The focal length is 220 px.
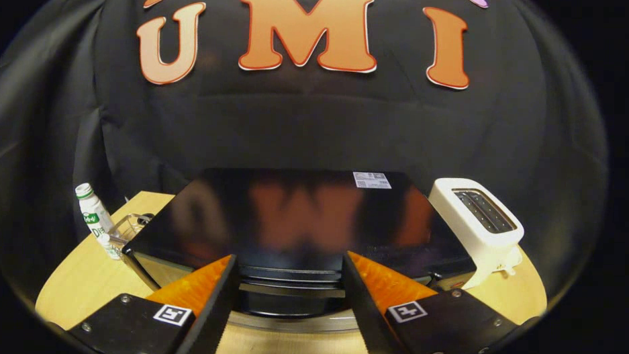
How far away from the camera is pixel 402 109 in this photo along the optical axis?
52.0 centimetres

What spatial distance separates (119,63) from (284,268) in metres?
0.95

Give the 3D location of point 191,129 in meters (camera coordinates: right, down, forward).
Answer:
(-0.375, -0.169, 0.588)

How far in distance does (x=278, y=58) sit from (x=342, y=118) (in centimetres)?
23.8

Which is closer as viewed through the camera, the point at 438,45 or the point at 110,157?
the point at 438,45

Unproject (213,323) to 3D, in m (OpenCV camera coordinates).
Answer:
(-0.041, 0.076, 0.069)

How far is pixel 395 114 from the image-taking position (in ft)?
1.73

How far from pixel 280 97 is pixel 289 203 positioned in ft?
1.37

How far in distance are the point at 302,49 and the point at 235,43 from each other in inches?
7.13

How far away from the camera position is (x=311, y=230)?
17.1 cm

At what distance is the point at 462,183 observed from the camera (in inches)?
13.60

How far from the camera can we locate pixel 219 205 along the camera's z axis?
192mm

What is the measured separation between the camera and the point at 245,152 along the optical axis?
2.011 feet

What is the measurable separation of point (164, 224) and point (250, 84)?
0.48 metres

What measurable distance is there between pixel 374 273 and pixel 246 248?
92 millimetres

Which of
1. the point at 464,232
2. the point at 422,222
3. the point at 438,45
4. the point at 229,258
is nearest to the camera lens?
the point at 229,258

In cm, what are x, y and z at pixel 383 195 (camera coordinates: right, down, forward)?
(7.3, 2.3, 22.2)

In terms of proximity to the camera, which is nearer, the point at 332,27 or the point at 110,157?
the point at 332,27

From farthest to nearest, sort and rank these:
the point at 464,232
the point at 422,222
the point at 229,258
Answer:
the point at 464,232, the point at 422,222, the point at 229,258

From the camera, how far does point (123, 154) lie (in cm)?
65.4

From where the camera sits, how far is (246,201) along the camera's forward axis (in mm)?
202

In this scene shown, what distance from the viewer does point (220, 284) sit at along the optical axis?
3.66 inches

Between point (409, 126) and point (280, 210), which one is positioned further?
point (409, 126)
